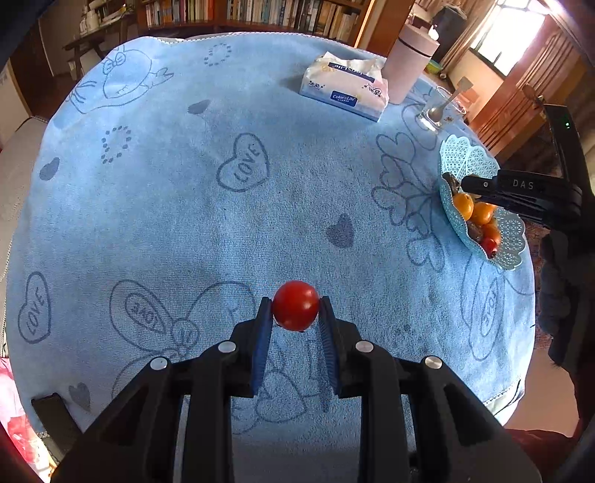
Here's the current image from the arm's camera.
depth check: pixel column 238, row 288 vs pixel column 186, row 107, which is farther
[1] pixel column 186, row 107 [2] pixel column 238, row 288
1
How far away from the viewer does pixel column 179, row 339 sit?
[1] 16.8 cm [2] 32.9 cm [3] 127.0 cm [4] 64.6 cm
1
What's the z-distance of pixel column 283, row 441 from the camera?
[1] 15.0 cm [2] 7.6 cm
1
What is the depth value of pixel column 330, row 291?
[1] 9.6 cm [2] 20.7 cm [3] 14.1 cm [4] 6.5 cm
2
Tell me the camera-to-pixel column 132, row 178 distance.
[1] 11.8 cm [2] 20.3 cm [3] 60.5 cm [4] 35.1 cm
2
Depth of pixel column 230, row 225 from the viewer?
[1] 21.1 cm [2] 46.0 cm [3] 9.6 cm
1
